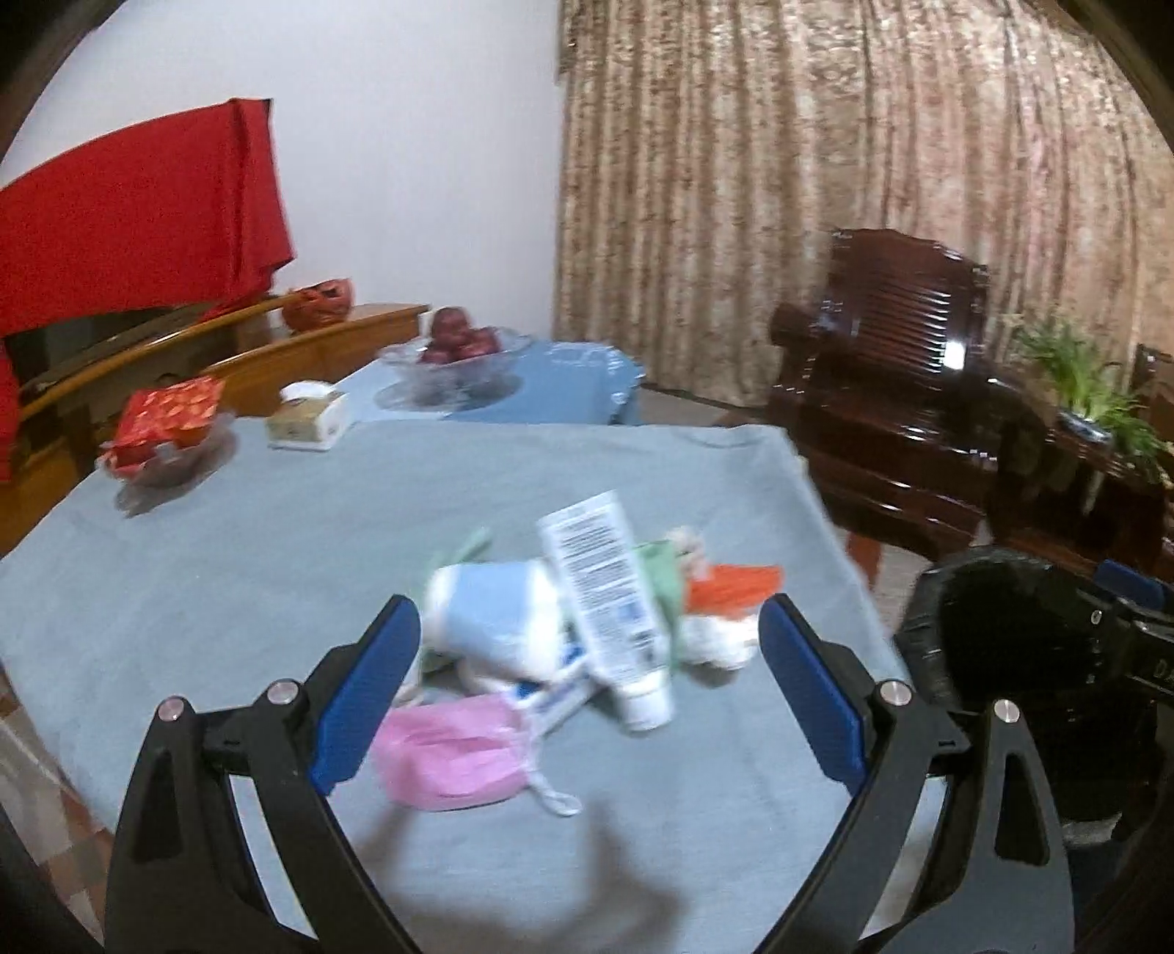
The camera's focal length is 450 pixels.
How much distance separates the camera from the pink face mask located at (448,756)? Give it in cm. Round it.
18 centimeters or so.
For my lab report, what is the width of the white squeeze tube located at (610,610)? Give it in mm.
Around 47 millimeters across.
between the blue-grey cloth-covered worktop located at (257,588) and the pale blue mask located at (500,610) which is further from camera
The blue-grey cloth-covered worktop, by depth.
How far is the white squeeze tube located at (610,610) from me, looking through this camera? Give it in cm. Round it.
Close to 25 centimeters.
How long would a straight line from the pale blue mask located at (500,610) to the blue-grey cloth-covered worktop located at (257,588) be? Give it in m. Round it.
Close to 0.26 meters.
